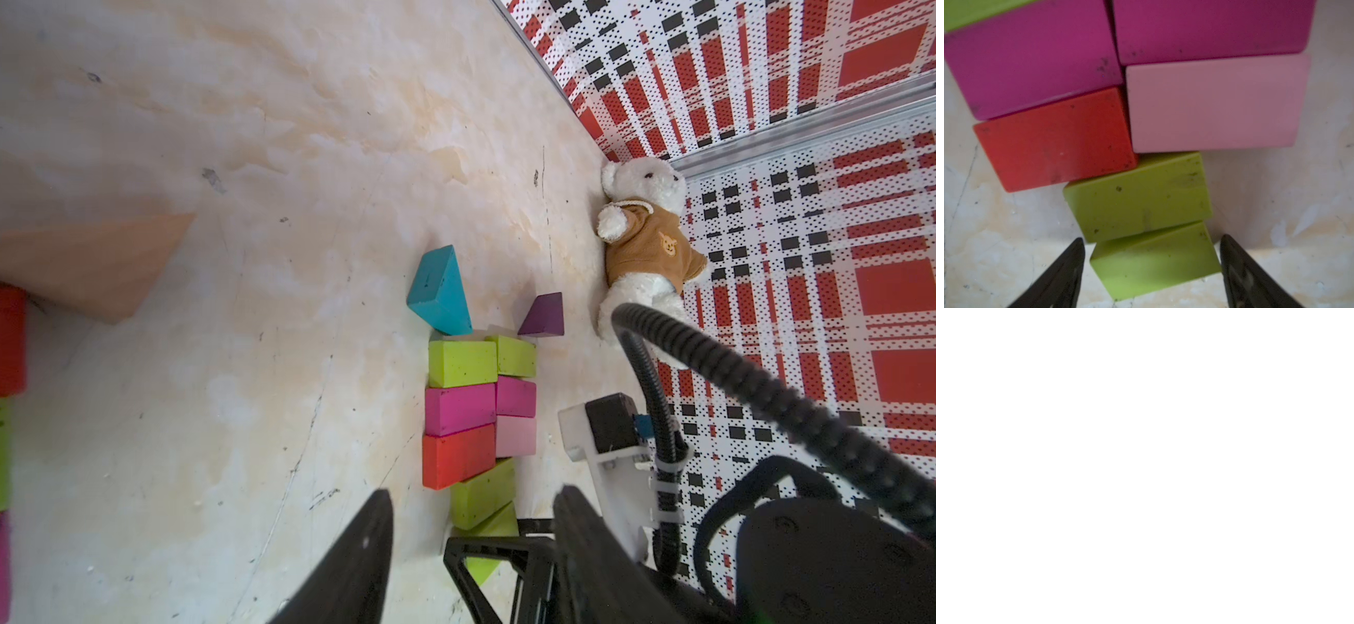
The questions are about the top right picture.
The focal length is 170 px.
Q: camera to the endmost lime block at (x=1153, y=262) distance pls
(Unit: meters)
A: 0.084 metres
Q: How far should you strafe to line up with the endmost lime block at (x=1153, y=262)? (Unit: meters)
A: right 0.003 metres
